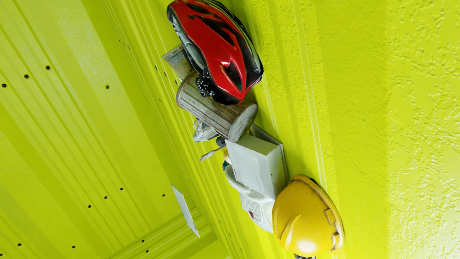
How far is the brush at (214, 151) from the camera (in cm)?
122.9
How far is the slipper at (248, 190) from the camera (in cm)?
108.1
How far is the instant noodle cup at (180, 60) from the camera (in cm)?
120.7
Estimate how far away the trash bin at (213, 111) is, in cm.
91.9
